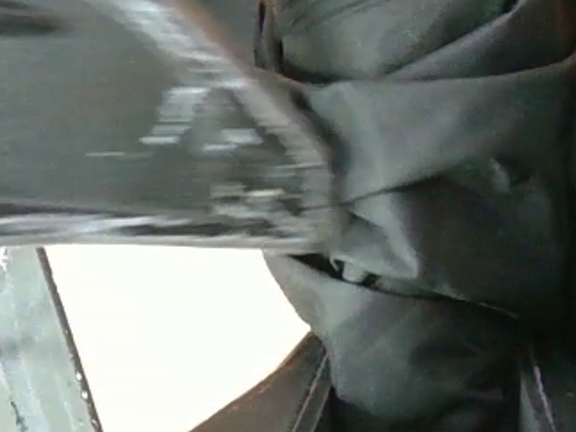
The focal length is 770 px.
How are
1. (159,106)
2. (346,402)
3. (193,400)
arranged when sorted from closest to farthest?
(159,106), (346,402), (193,400)

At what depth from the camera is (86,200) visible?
0.086 m

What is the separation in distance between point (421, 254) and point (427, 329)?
0.040ft

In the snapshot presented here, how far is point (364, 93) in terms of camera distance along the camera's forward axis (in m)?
0.095

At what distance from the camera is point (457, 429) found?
101mm

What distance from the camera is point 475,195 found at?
0.306 feet

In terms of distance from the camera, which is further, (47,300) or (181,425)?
(47,300)

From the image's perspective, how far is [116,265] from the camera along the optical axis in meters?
0.295

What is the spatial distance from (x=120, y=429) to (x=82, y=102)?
24.4 cm

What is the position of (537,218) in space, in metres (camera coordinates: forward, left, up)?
(0.095, -0.032, 0.000)

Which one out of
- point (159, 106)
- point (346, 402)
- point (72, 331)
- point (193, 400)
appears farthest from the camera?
point (72, 331)

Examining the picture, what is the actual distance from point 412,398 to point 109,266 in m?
0.215

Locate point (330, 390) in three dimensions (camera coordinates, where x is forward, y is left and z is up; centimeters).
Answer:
(10.3, -0.6, -2.3)

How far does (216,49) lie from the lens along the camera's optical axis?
8.2 centimetres

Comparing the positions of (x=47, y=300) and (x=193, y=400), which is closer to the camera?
(x=193, y=400)

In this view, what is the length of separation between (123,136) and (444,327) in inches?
1.82

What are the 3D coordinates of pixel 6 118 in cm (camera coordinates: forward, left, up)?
(8.3, 2.8, 1.0)

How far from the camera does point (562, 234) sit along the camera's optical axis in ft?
0.315

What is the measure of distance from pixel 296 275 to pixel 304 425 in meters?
0.025

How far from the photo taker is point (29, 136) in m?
0.084

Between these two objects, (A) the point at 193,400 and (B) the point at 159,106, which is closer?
(B) the point at 159,106

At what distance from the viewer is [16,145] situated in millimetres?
84
